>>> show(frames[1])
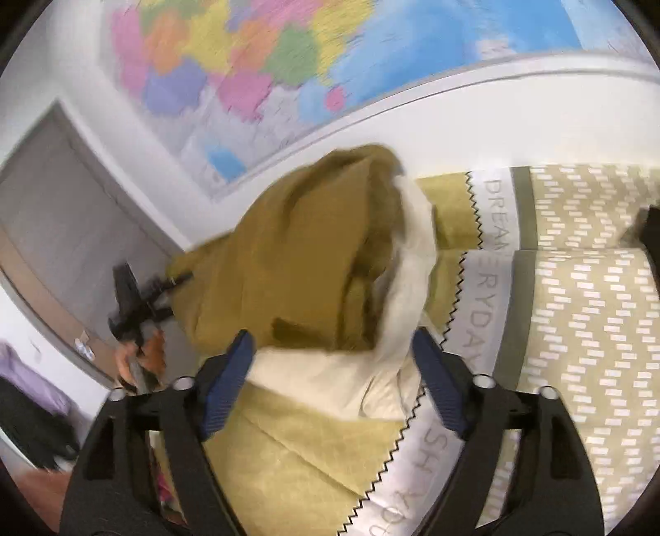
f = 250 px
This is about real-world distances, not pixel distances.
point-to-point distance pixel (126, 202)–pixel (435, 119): 1439 millimeters.
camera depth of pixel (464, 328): 180 millimeters.
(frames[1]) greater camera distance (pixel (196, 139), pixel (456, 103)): Pixel (196, 139).
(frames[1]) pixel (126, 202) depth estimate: 983 millimeters.
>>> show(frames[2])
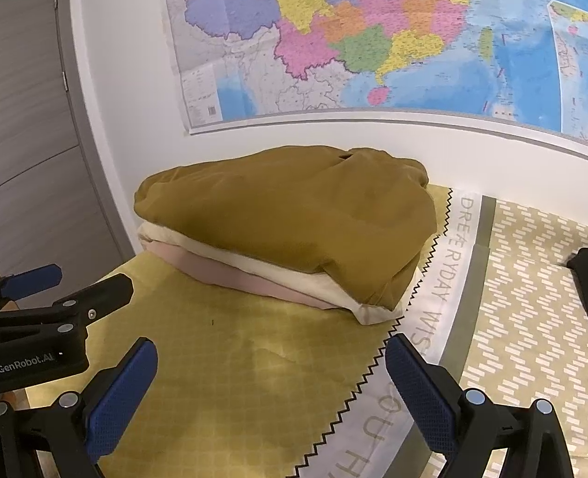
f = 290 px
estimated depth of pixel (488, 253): 289 millimeters.
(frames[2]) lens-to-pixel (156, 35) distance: 597 millimeters.
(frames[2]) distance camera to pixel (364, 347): 210 millimeters.
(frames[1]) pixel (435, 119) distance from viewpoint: 203 millimeters.
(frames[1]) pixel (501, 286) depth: 179 millimeters.
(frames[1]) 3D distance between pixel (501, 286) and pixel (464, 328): 49 millimeters.
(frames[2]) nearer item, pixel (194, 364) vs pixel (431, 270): Pixel (194, 364).
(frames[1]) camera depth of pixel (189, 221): 938 millimeters.
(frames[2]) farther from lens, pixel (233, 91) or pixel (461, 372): Pixel (233, 91).
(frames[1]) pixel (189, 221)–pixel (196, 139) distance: 595 millimeters.
